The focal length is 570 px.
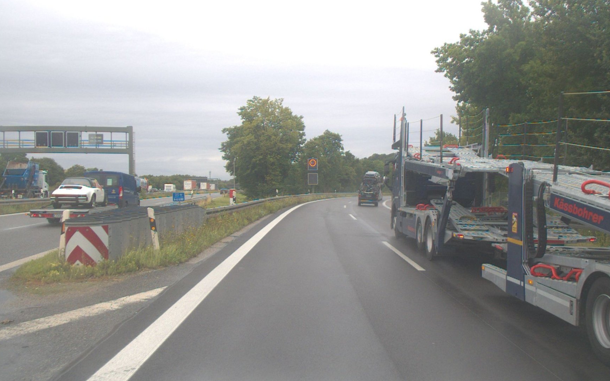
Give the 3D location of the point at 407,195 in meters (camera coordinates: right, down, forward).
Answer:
(2.87, 0.14, 15.95)

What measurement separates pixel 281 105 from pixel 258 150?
438cm

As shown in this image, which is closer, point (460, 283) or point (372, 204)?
point (460, 283)

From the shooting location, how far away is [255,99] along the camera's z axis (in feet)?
173

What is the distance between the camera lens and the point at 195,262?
1128 cm

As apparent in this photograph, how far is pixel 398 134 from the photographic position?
59.1ft

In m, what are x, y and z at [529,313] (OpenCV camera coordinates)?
(2.90, 1.52, 7.35)

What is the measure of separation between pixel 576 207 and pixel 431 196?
34.9 ft

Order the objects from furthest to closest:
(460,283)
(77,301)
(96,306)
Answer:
(460,283)
(77,301)
(96,306)

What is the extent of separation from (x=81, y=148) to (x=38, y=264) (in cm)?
6446

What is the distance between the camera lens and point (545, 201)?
6571 millimetres

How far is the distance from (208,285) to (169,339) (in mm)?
3107

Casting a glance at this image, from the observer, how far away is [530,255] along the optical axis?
727 centimetres

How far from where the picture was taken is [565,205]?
6.28 metres

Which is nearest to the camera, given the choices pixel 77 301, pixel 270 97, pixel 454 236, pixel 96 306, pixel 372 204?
pixel 96 306

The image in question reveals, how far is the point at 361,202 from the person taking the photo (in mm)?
52180

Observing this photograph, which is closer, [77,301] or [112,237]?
[77,301]

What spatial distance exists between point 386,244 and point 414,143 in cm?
375

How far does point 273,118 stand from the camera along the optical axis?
5007cm

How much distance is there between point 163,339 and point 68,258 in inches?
193

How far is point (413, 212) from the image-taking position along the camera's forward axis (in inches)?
589

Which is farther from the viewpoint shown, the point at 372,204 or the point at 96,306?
the point at 372,204

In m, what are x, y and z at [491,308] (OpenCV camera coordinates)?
(2.48, 1.50, 7.57)
